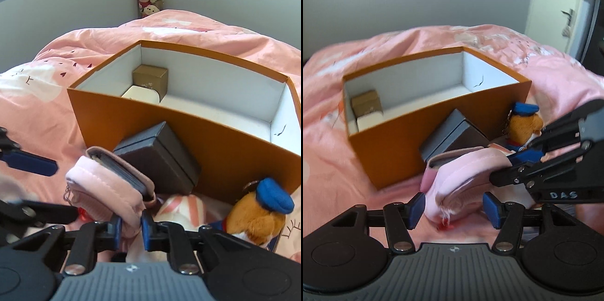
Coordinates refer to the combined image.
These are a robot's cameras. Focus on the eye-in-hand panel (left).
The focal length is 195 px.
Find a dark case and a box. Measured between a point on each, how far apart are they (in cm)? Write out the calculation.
Dark case: pixel (159, 158), depth ≈ 17.5 cm
Box: pixel (226, 153), depth ≈ 18.1 cm
Offset in the image plane ≈ 7.1 cm
Depth offset = 18.1 − 17.5 = 0.6 cm
Straight-line distance = √(offset in the image plane² + depth offset²) = √(7.1² + 0.6²) = 7.1 cm
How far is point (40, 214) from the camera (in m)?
0.12
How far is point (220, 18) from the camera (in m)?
1.38
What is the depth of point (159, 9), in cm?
160.2
